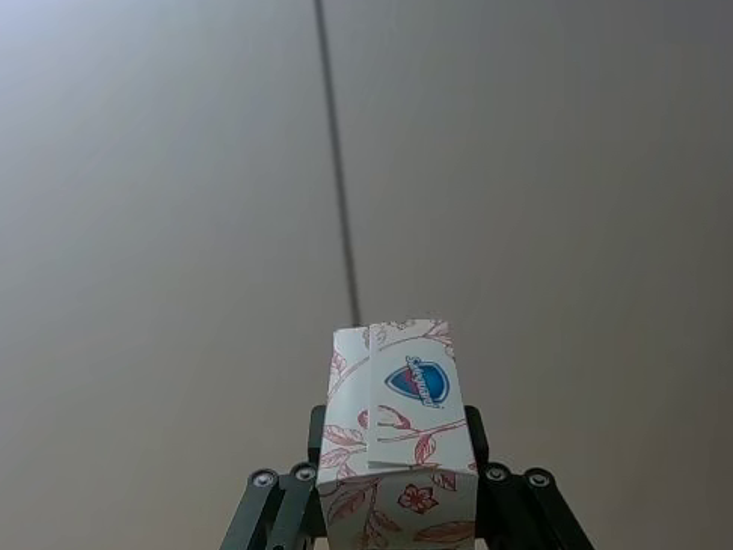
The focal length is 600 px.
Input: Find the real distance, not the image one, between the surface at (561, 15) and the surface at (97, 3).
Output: 36.7 centimeters
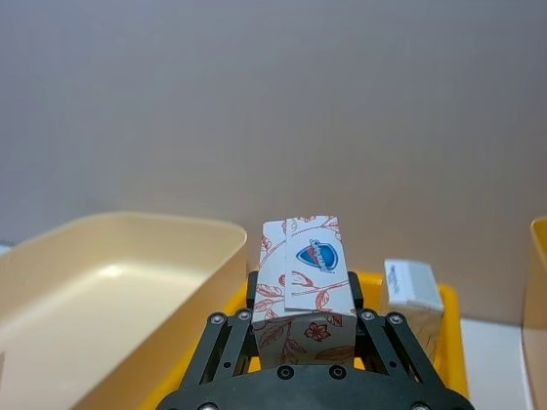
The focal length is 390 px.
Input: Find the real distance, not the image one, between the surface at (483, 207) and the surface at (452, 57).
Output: 13.9 centimeters
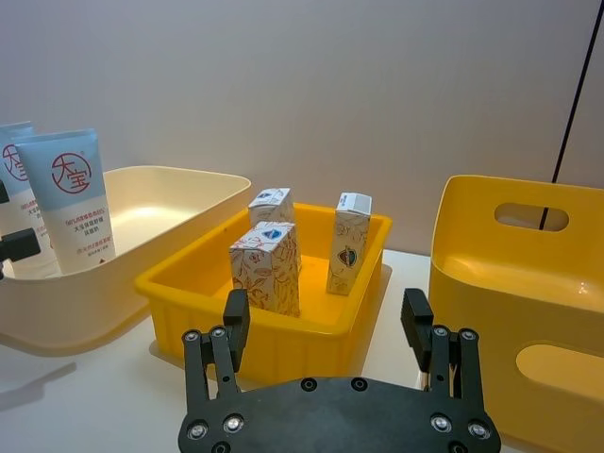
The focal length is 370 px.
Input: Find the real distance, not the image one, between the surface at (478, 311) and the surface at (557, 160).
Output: 30.6 centimeters
